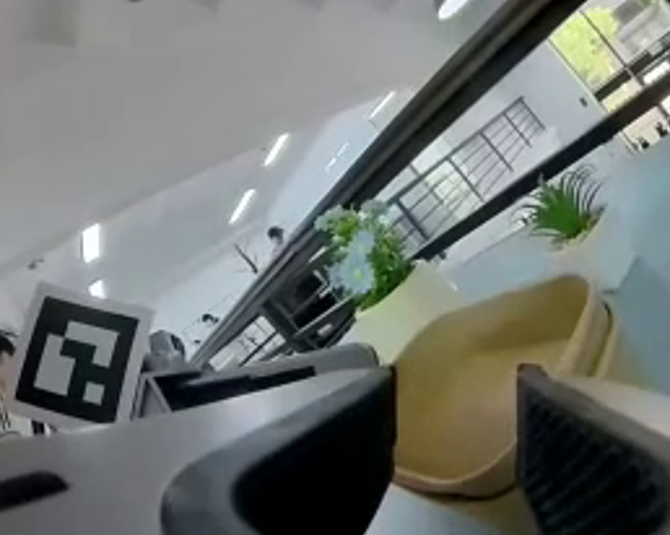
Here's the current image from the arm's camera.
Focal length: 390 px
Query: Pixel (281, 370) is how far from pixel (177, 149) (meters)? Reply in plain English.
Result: The Euclidean distance from pixel (177, 149) to pixel (281, 370) measures 3.14 m.
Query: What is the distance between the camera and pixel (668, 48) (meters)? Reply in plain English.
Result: Pixel (668, 48) appears at a camera distance of 3.37 m.
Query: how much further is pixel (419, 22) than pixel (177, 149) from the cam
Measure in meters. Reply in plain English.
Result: The depth of pixel (419, 22) exceeds that of pixel (177, 149) by 1.81 m.
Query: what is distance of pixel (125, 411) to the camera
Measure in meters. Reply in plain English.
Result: The distance between the lens and pixel (125, 411) is 0.18 m.
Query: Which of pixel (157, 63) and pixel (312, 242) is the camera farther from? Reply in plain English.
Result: Of pixel (157, 63) and pixel (312, 242), the camera is farther from pixel (157, 63).
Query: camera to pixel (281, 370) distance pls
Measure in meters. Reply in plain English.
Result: In this image, the depth of pixel (281, 370) is roughly 0.22 m.
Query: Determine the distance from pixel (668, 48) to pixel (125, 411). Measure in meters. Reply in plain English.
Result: The Euclidean distance from pixel (668, 48) to pixel (125, 411) measures 6.14 m.
